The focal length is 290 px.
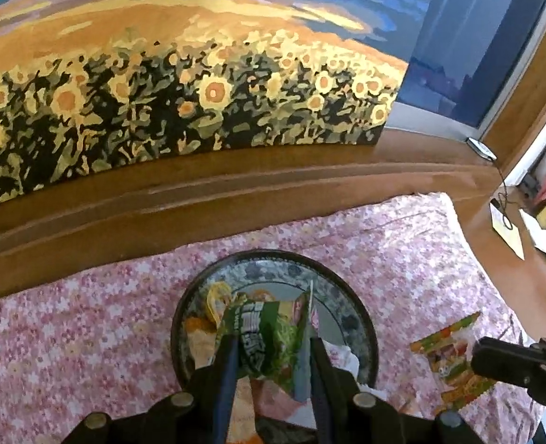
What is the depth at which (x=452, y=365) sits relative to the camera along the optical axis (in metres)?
0.134

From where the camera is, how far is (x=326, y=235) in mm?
300

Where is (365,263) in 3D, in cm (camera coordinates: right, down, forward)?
(10.4, 4.4, 30.8)

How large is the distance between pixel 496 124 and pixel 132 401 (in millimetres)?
906

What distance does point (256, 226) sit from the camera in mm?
275

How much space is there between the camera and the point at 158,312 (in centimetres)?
20.9

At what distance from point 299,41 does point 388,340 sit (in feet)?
0.929

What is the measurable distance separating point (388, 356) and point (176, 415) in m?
0.234

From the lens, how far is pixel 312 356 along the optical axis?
0.325ft

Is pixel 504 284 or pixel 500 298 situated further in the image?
pixel 504 284

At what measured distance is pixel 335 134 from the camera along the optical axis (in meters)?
0.301

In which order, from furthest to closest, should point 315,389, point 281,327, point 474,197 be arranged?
point 474,197 > point 281,327 > point 315,389

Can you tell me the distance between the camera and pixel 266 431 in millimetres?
165

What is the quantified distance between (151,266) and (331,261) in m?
0.177

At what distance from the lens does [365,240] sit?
12.43 inches

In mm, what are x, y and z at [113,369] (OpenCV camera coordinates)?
(-120, 105, 168)

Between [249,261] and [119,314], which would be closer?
[119,314]
